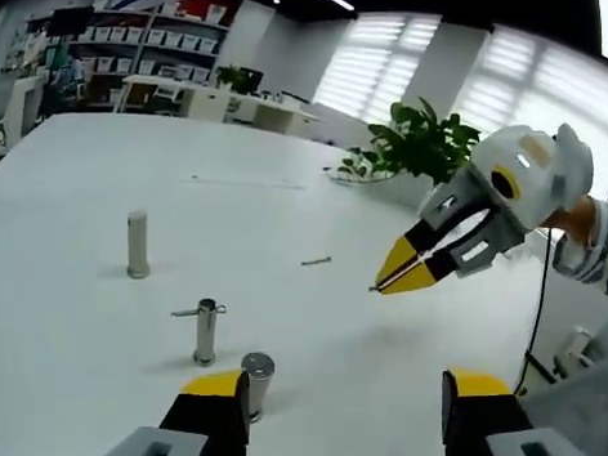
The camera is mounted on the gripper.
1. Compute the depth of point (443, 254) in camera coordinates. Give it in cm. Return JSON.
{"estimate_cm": 19.3}
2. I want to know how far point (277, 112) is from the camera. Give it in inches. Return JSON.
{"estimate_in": 135.1}
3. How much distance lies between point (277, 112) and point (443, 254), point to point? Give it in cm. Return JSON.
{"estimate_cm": 363.3}
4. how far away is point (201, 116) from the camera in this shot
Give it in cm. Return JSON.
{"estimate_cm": 257.0}
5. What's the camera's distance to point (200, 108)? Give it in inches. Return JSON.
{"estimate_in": 99.1}
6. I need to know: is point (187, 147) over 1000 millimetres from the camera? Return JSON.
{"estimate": false}
